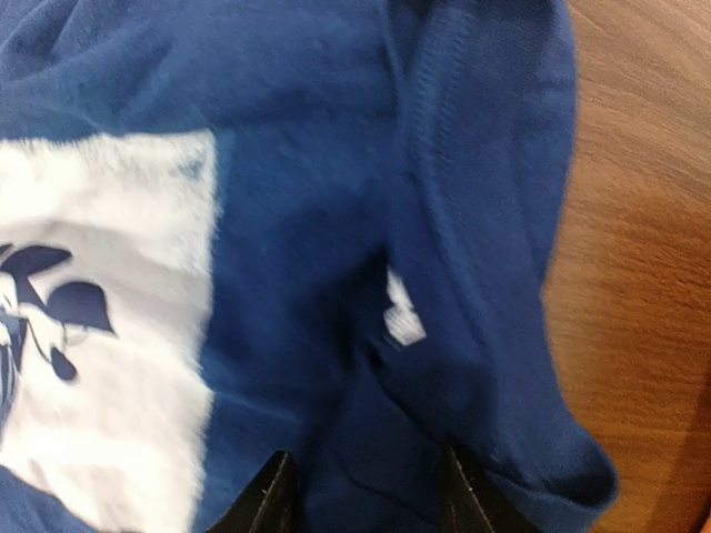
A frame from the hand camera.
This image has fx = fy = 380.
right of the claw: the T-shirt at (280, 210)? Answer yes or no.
No
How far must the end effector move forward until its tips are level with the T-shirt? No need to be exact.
3 cm
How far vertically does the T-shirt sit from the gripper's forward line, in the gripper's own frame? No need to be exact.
Up: 6 cm
